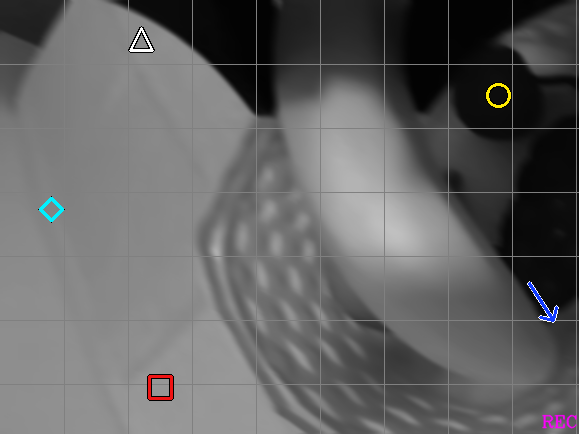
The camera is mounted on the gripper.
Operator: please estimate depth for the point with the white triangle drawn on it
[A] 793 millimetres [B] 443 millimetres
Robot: B
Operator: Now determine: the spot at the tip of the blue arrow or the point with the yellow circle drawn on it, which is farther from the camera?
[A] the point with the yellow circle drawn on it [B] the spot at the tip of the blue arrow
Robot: A
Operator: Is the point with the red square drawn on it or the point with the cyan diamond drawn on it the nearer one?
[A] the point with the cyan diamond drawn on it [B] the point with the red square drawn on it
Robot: B
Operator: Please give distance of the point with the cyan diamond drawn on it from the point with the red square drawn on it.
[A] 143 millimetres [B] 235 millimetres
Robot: B
